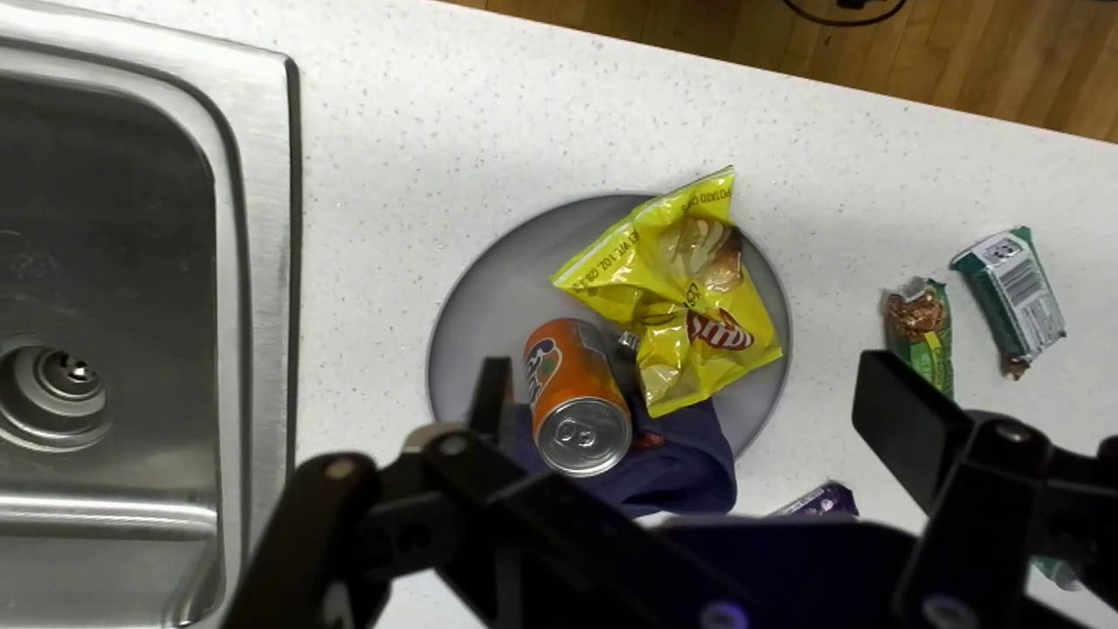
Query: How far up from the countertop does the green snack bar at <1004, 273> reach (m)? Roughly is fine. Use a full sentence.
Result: As it sits, the green snack bar at <1004, 273> is 0.02 metres tall.
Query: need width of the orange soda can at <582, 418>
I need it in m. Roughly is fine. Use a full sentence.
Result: The real width of the orange soda can at <582, 418> is roughly 0.05 metres.
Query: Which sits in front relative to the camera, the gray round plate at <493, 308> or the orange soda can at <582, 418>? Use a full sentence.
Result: Between the gray round plate at <493, 308> and the orange soda can at <582, 418>, the one that comes first in depth is the orange soda can.
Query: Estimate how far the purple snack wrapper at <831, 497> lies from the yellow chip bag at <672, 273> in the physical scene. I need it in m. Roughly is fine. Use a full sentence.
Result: Measured point to point, the yellow chip bag at <672, 273> and the purple snack wrapper at <831, 497> are 0.28 metres apart.
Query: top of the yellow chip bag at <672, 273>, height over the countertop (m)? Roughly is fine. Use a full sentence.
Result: Measured up from the countertop, the highest point of the yellow chip bag at <672, 273> is at 0.06 metres.
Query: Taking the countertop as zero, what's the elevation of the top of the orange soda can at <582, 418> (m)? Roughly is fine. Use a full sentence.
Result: The top of the orange soda can at <582, 418> is 0.11 metres above the countertop.
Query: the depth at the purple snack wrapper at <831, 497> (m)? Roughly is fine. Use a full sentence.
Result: Seen from the camera, the purple snack wrapper at <831, 497> lies at a depth of 0.54 metres.
